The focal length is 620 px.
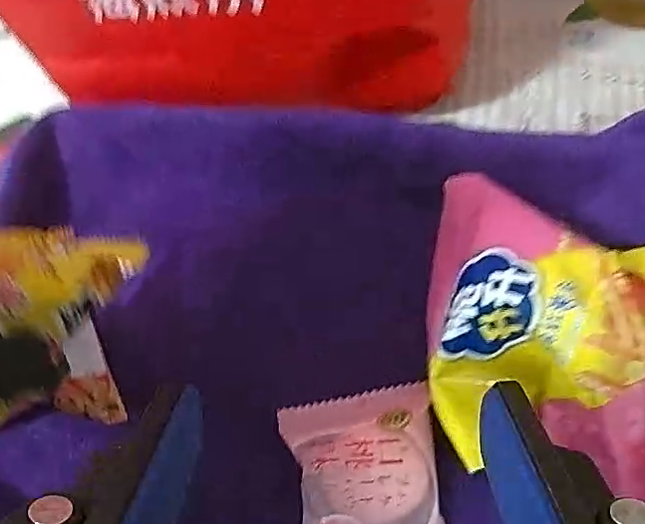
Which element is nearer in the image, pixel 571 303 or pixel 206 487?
pixel 571 303

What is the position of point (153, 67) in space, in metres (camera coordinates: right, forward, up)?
(-0.083, 0.281, 0.094)

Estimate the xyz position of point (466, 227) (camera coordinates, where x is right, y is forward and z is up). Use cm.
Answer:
(4.7, 19.9, 1.1)

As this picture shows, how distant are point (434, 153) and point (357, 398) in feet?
0.312

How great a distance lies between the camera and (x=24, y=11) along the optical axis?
10.40 inches

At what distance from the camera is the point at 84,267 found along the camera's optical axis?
175 millimetres

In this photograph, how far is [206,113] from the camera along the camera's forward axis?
0.263 m

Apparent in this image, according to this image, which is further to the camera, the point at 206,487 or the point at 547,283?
the point at 206,487

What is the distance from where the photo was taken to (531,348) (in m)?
0.165

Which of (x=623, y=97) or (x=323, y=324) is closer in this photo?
(x=323, y=324)

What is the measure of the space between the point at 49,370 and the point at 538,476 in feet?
0.459

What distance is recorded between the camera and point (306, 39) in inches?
9.40

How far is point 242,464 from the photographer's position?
8.55 inches

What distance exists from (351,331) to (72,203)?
0.166 meters

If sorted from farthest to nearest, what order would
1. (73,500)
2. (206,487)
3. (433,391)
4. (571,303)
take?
(206,487) > (433,391) > (571,303) > (73,500)

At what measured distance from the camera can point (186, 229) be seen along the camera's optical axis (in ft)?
0.900

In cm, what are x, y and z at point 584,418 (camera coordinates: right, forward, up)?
(7.3, 15.7, -4.5)

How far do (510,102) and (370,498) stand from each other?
190mm

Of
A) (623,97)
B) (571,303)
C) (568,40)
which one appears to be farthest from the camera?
(568,40)

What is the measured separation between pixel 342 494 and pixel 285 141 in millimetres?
141

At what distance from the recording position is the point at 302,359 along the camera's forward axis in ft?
0.762

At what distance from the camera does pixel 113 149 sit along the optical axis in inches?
11.26

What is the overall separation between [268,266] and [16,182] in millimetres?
143
